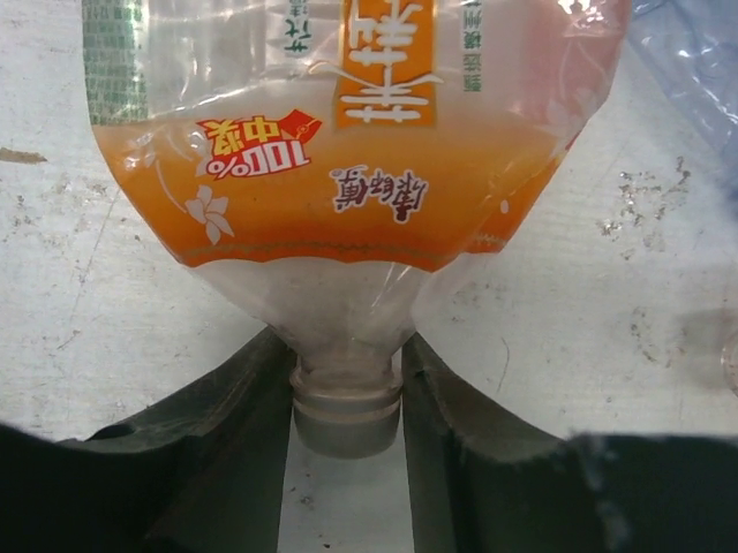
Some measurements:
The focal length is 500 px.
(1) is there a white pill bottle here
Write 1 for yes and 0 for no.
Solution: 0
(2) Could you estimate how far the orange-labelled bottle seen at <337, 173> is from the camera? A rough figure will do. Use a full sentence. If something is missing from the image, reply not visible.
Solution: The orange-labelled bottle seen at <337, 173> lies at roughly 4 inches from the camera.
